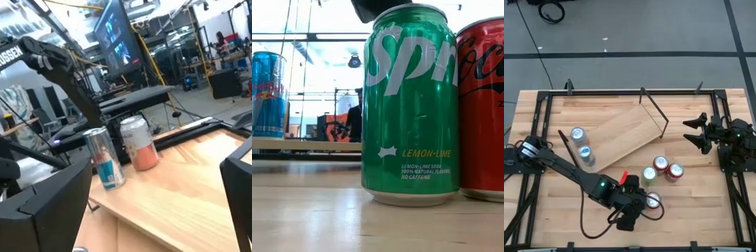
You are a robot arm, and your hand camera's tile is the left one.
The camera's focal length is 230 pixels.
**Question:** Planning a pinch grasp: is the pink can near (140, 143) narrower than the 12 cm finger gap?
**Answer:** yes

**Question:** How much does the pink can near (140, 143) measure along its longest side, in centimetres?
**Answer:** 13.1 cm end to end.

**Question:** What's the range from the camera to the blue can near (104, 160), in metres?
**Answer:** It's 0.481 m away.

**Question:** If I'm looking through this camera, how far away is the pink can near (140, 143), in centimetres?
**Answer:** Close to 52.4 cm.

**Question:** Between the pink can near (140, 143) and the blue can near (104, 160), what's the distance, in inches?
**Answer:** I get 3.7 in.

